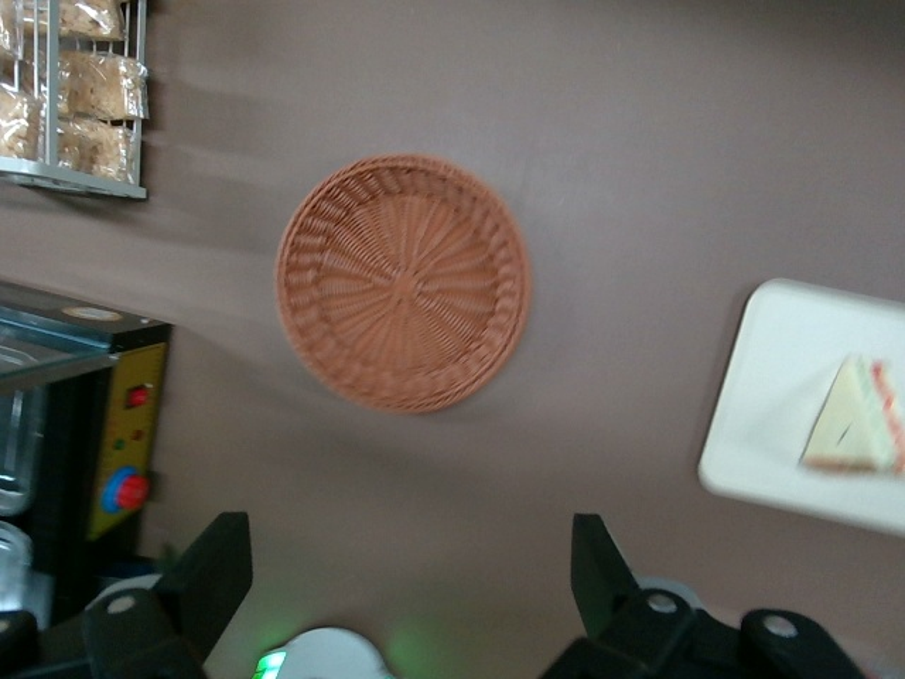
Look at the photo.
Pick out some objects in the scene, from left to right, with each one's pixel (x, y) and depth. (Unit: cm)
gray metal wire rack: [47, 171]; 52.7 cm
black yellow machine: [81, 382]; 58.2 cm
plastic wrapped bread: [101, 149]; 62.3 cm
plastic wrapped bread: [103, 86]; 61.6 cm
round brown wicker basket: [403, 282]; 66.7 cm
white rectangular plate: [792, 341]; 66.0 cm

